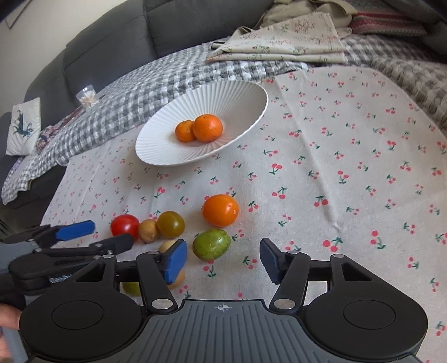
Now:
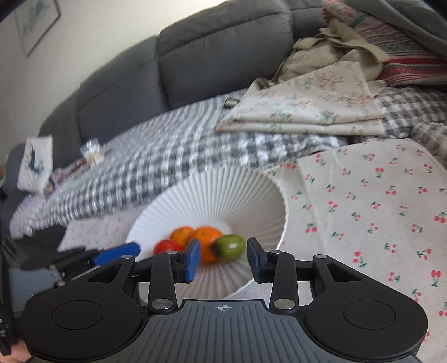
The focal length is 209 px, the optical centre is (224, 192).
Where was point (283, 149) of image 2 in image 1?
[263, 70]
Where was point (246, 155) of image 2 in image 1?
[233, 75]
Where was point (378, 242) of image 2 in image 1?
[339, 121]
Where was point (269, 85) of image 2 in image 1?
[251, 31]
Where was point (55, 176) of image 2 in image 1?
[46, 132]
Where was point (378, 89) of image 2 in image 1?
[345, 34]
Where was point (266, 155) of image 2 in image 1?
[250, 75]
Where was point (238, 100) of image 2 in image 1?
[223, 42]
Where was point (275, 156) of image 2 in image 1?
[256, 75]
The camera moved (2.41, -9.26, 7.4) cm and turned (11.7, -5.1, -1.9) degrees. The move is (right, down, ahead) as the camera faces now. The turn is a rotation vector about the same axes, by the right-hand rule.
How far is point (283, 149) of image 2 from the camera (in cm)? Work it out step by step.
Match in image 1: (263, 70)
Lens distortion: too large to triangulate
Estimated depth ≈ 31.5 cm
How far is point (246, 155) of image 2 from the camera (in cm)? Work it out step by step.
Match in image 1: (233, 75)
Lens distortion: too large to triangulate
Estimated depth ≈ 33.4 cm
